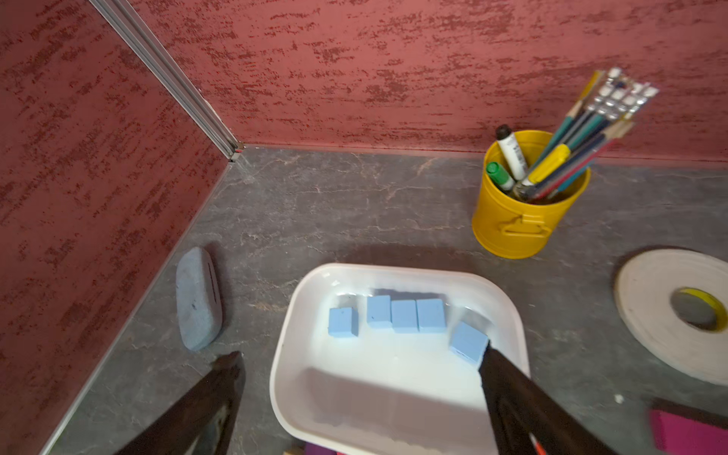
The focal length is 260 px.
My hand camera: how far up or down to the white tray at x=380, y=392 from my aim? Tell me briefly. -> I'd say 20.3 cm down.
Is the gap between the fingertips and the blue block at x=468, y=342 smaller than 16 cm? -> No
How far past the fingertips, in the pointing direction, is the white tray at x=380, y=392? Tell me briefly. -> Roughly 11.8 cm ahead of the tips.
how far sideways is the white tray at x=380, y=392 from the tool tip
Tell me briefly. -> Around 2.3 cm to the right.
